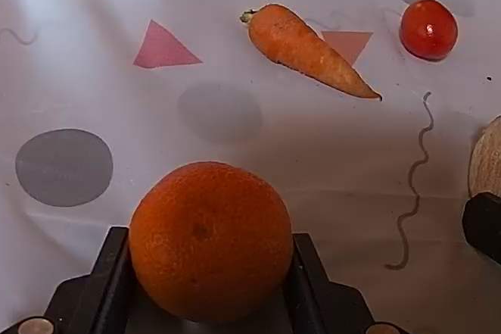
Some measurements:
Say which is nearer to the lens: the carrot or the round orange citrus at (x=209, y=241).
Closer: the round orange citrus

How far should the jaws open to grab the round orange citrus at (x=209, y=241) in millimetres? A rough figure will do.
37mm

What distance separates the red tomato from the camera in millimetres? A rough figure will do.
That's 192mm.

